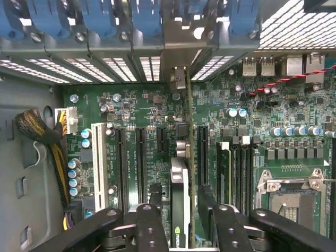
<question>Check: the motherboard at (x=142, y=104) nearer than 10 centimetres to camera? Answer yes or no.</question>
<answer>No</answer>
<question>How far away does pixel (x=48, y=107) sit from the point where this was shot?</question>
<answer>It's roughly 19.0 centimetres from the lens.</answer>
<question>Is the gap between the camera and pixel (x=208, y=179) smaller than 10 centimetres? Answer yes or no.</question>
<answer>No</answer>
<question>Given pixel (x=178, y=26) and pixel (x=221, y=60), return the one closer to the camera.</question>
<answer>pixel (x=178, y=26)</answer>
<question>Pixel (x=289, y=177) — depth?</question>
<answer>I'd say 21.8 centimetres.</answer>
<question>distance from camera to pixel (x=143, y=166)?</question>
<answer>It's about 21.0 centimetres away.</answer>
